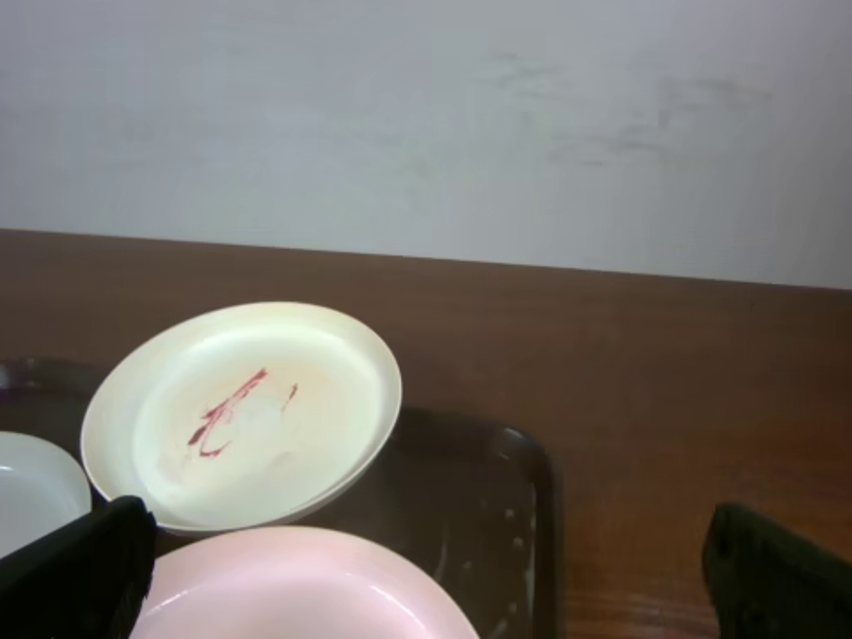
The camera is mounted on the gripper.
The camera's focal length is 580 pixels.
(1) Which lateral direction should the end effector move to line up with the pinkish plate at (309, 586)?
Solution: left
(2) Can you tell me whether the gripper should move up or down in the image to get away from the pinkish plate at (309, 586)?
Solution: up
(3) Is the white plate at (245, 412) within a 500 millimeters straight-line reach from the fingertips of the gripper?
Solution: yes
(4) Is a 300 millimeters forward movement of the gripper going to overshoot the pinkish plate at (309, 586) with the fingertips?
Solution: yes
